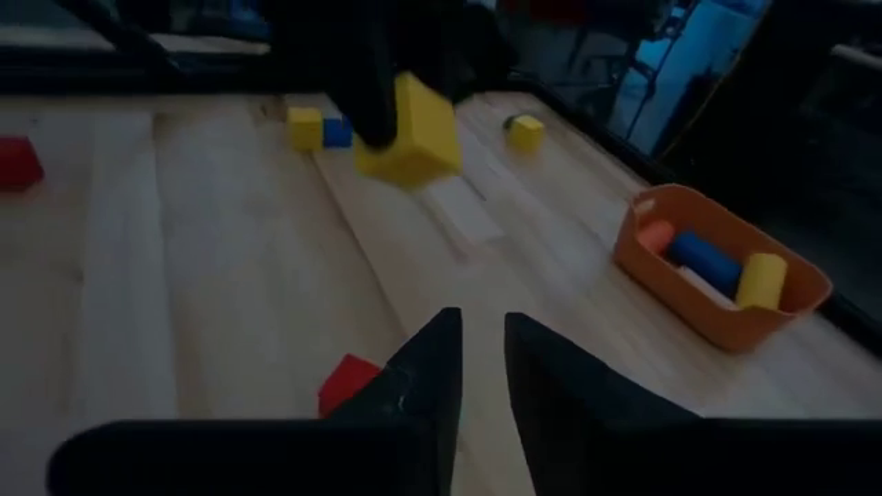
<question>If the gripper stays where it is, which is farther from its fingertips, the yellow cube at (x=421, y=159) or the red block at (x=356, y=371)?</question>
<answer>The red block</answer>
<question>Look at the orange bin at (x=736, y=329): is the yellow cube at (x=421, y=159) to its left or its right in the photo?</question>
<answer>Left</answer>
<question>Toward the yellow cube at (x=421, y=159) in the image: is the orange bin at (x=736, y=329) moved up or down?</question>
<answer>Up</answer>
